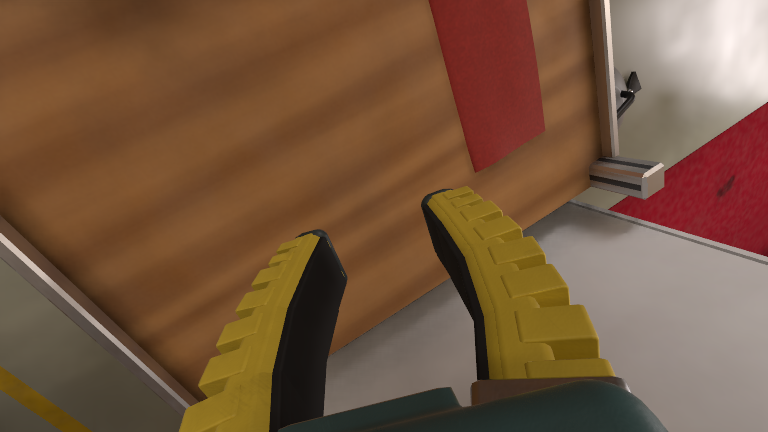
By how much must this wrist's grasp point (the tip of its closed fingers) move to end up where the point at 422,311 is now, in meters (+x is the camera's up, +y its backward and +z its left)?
(-0.094, -0.233, -0.044)

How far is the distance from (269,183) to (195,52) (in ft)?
0.309

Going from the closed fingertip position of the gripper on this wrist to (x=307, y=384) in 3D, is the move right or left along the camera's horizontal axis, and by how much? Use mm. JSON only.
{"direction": "left", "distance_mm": 20}

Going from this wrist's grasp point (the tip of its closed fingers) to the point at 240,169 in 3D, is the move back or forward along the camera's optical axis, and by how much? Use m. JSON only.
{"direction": "forward", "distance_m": 0.100}

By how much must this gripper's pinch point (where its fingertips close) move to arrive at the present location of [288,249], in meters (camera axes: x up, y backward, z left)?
(-0.001, 0.008, 0.037)

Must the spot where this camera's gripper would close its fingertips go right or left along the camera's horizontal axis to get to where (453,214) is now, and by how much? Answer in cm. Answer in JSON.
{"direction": "right", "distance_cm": 2.4}

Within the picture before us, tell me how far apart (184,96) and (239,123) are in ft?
0.115

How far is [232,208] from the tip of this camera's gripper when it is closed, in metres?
0.155

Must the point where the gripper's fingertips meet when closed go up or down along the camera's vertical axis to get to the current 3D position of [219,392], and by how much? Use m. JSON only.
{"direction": "down", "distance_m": 0.031}

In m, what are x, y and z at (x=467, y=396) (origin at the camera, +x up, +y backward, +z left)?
(-0.148, -0.274, -0.069)

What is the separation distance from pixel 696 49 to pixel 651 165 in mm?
1961

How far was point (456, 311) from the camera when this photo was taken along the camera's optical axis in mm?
354

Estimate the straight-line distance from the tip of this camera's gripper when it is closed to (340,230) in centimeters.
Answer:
14.9

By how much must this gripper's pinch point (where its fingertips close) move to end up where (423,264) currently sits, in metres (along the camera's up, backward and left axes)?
(-0.035, -0.189, -0.040)

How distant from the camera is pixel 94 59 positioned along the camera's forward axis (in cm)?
19.3

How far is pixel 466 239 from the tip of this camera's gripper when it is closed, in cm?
4.9

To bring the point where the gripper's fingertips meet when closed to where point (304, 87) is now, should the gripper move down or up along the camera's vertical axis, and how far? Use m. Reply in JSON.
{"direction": "up", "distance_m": 0.105}

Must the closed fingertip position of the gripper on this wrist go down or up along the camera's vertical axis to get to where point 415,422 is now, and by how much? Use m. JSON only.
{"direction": "down", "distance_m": 0.017}

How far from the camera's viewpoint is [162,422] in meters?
1.170

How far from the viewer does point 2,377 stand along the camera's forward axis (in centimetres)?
94.7
